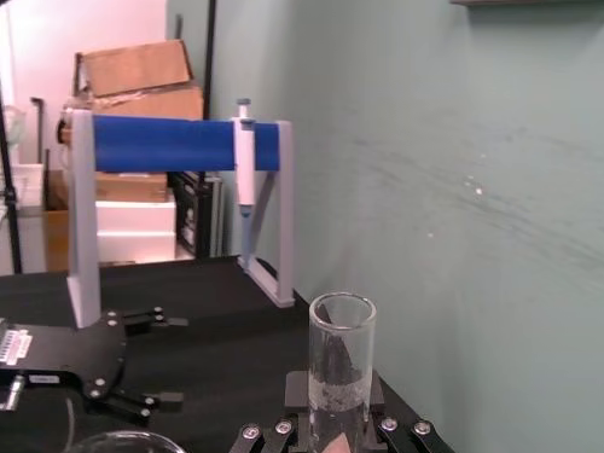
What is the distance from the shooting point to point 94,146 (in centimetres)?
57.9

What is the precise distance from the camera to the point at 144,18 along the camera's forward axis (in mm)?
2491

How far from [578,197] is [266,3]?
3.716 feet

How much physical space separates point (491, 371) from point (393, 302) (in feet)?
0.850

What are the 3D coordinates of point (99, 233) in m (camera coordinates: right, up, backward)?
(-0.735, -0.026, -1.728)

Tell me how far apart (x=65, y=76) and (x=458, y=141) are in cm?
228.9

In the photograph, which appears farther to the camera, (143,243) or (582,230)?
(143,243)

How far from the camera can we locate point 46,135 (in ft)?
8.138

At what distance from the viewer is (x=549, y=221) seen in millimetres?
683

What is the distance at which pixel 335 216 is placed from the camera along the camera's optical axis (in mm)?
1184

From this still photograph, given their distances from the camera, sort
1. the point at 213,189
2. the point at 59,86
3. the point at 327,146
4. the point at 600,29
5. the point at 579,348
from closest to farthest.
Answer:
the point at 600,29, the point at 579,348, the point at 327,146, the point at 213,189, the point at 59,86

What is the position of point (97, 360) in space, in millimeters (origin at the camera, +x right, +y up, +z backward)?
(-169, -111, -393)

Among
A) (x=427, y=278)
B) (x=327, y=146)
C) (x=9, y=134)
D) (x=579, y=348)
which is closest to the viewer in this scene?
(x=579, y=348)

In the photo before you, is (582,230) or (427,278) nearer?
(582,230)

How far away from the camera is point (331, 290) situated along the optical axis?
122.1 cm

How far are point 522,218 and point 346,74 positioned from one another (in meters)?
0.560

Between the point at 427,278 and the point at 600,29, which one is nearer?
the point at 600,29

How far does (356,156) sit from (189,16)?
1.495 m

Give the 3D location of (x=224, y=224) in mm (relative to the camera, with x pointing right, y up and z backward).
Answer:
(-306, 10, -1878)

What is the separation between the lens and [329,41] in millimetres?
1151

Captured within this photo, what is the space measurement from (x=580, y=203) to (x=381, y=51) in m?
0.524

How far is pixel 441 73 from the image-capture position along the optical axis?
33.16 inches

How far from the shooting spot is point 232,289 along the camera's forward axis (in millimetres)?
779
